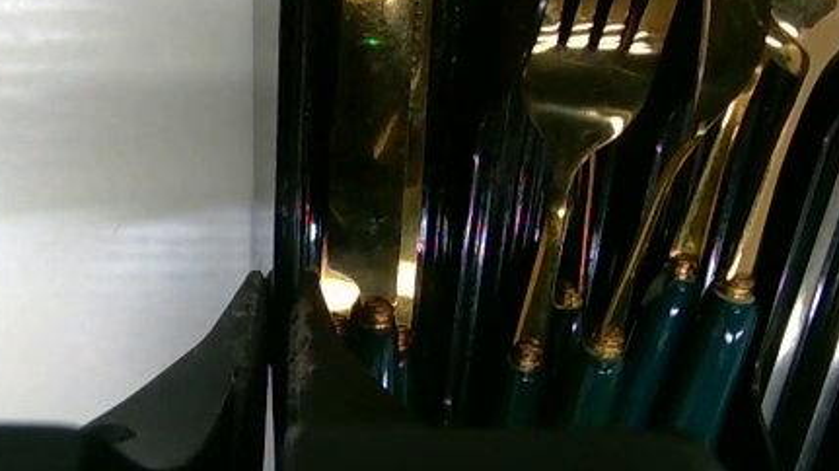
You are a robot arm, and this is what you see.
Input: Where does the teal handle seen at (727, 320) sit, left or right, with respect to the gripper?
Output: right
